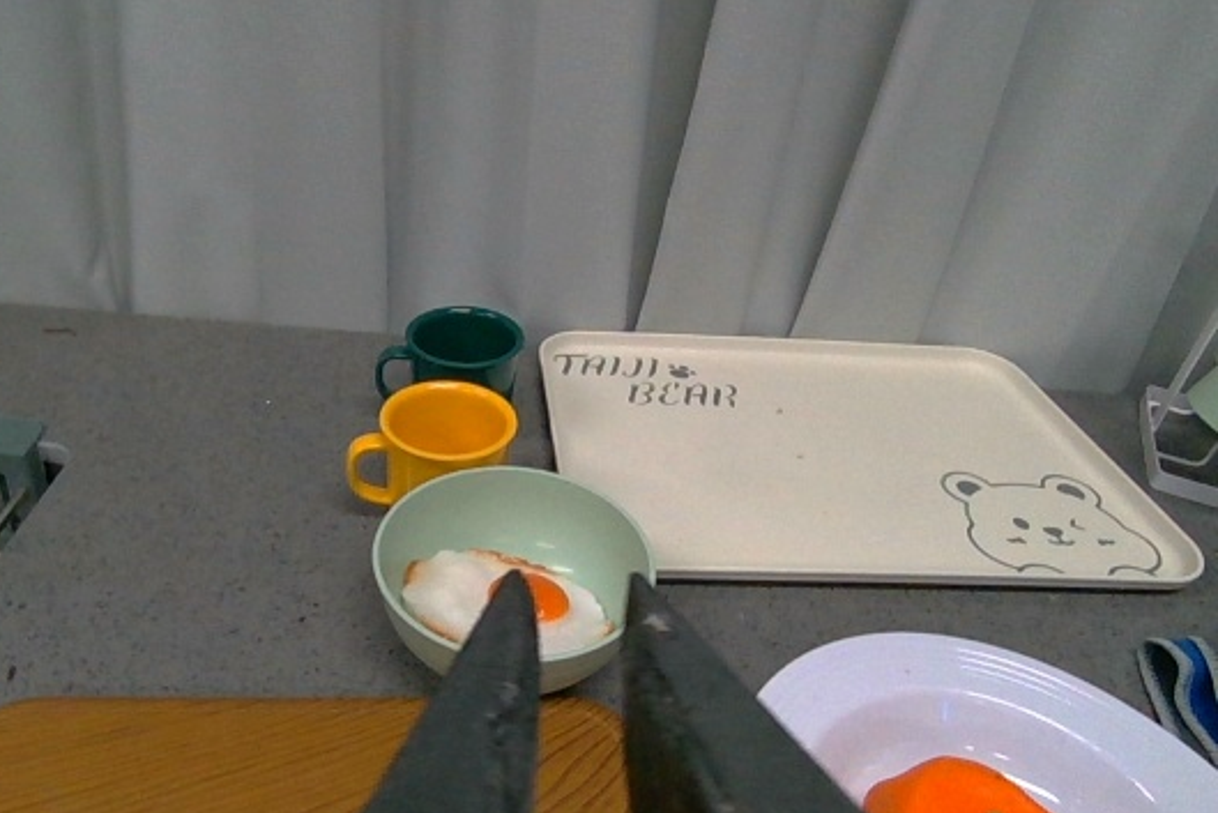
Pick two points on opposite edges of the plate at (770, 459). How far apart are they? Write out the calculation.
True span ≈ 38.3 cm
Opposite edges: (556, 454), (1117, 465)
Span in pixels = sqrt((1117 - 556)^2 + (465 - 454)^2) = 561 px
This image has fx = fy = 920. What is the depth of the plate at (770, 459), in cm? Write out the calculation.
Distance = focal length * true span / span in pixels = 920 * 38.3 / 561 = 62.8 cm
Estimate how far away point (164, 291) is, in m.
0.731
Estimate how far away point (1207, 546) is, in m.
0.572
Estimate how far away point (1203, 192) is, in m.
0.632
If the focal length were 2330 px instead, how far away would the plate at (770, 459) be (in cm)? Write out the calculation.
Distance = focal length * true span / span in pixels = 2330 * 38.3 / 561 = 159.1 cm
